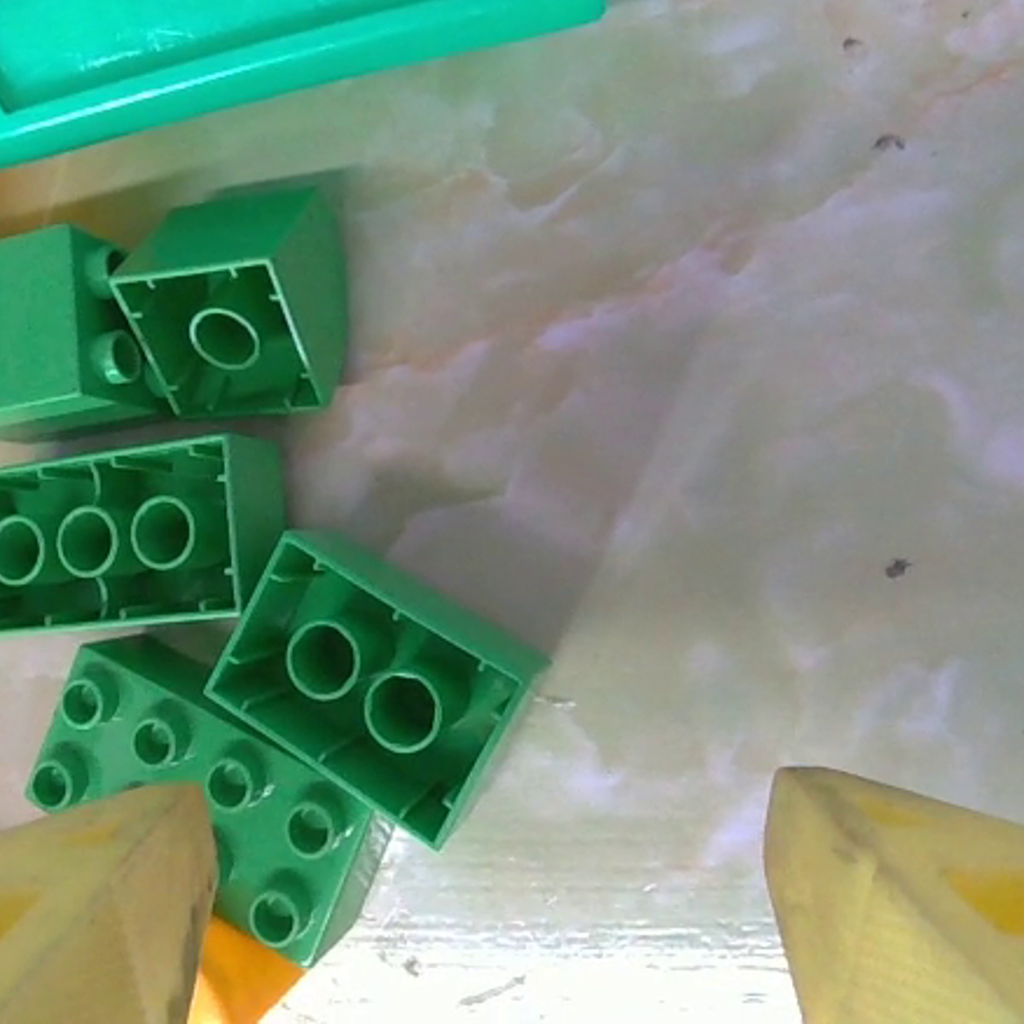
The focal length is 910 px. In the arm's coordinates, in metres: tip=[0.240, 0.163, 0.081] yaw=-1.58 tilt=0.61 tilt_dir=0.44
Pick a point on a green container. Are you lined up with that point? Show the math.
Green container: pixel (232, 19)
Spot straight below the gripper: (604, 711)
Gap right in the image ≈ -0.049 m
Gap up in the image ≈ 0.116 m
Image right, in the arm's axes = (cos(yaw), sin(yaw)) = (cos(-1.58), sin(-1.58)) = (-0.009, -1.000)
Image up, in the arm's axes = (-sin(yaw), cos(yaw)) = (1.000, -0.009)
Move = gap right × image right + gap up × image up = -0.049 × (-0.009, -1.000) + 0.116 × (1.000, -0.009) = (0.116, 0.048) m
New position = tip + move = (0.240, 0.163) + (0.116, 0.048) = (0.356, 0.211) m
Length of the move = √(0.116² + 0.048²) = 0.126 m
Lined up (within 0.02 m)? 0.126 ≥ 0.02, so no
